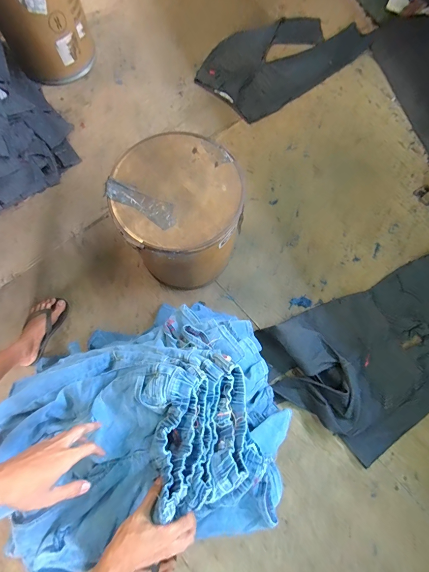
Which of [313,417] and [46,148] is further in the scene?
[46,148]

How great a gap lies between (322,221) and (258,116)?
0.56 metres

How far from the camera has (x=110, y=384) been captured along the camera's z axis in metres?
0.60

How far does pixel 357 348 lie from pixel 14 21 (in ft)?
5.53

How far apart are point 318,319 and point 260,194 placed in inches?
21.66

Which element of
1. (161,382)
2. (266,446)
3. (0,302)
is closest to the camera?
(161,382)

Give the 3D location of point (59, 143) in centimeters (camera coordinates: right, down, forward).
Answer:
(-64.6, -59.3, 124.3)

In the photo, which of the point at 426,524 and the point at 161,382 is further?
the point at 426,524

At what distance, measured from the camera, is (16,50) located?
46.08 inches

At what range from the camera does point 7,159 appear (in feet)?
3.13

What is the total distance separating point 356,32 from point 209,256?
1407 mm

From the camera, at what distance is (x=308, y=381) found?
100.0 centimetres

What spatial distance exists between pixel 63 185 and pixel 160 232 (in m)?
0.69

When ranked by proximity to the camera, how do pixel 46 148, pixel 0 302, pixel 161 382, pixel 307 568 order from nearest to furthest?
1. pixel 161 382
2. pixel 307 568
3. pixel 0 302
4. pixel 46 148

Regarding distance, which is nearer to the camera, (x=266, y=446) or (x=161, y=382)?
(x=161, y=382)

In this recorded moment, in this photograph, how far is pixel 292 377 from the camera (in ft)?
3.36

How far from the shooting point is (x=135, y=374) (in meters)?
0.59

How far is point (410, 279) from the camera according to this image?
1.11 meters

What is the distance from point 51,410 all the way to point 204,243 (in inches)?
19.32

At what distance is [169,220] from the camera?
76.6 centimetres

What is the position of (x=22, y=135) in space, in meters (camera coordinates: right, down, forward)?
(-0.667, -0.524, 1.037)

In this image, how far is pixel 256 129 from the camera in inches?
51.03

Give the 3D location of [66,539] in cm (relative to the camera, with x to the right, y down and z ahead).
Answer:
(-28.9, 49.5, 58.3)
